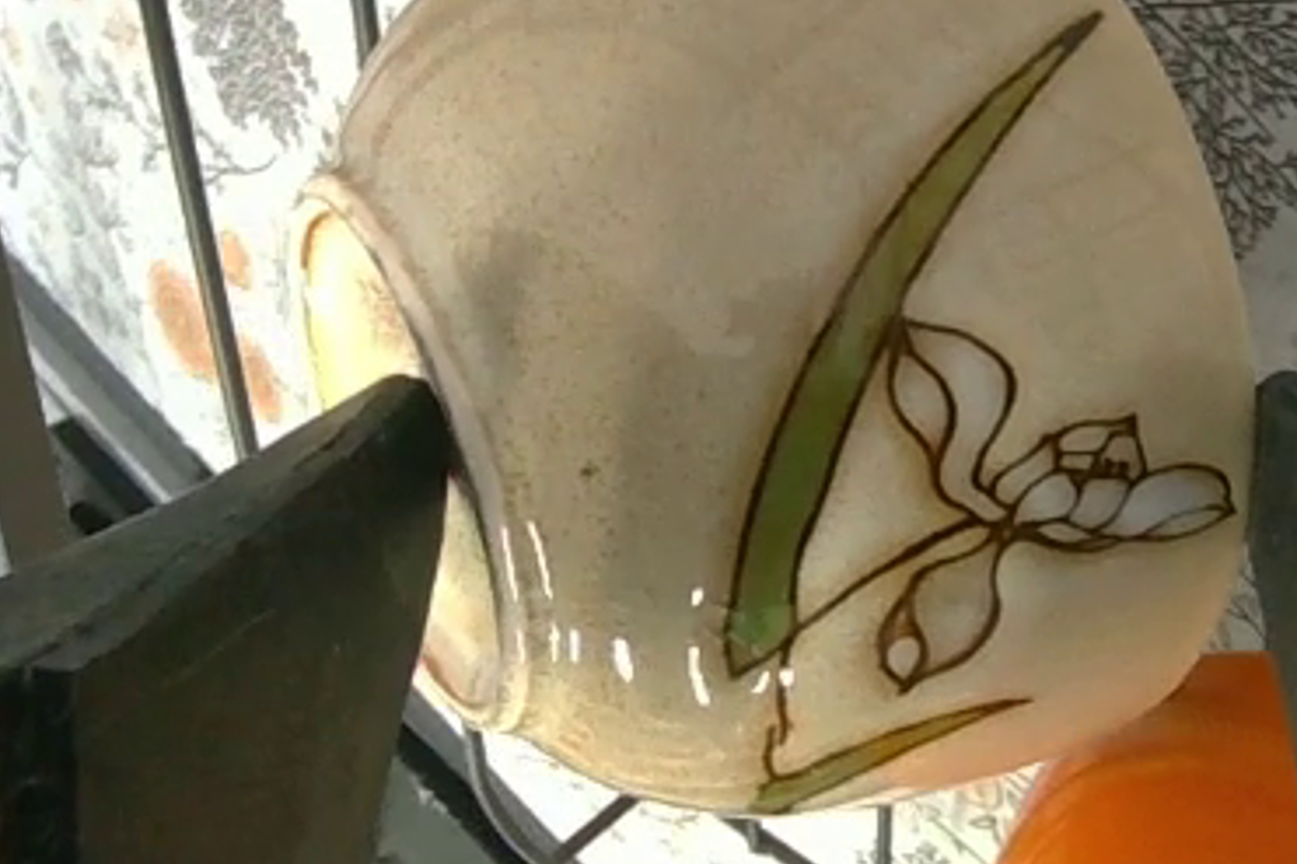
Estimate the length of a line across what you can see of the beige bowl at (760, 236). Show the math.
Actual size ≈ 7.2 cm
Edge pixels: (444, 407), (1221, 212)
Size in the image = √((1221 − 444)² + (407 − 212)²) = 801 px
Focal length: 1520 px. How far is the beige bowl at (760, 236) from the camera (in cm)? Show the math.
Distance from the camera = focal length × actual size / size in the image = 1520 × 7.2 / 801 = 13.7 cm
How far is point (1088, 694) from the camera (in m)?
0.141
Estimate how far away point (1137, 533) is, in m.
0.136
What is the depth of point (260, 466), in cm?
11.6
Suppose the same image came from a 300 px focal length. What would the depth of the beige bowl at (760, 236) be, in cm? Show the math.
Distance from the camera = focal length × actual size / size in the image = 300 × 7.2 / 801 = 2.7 cm
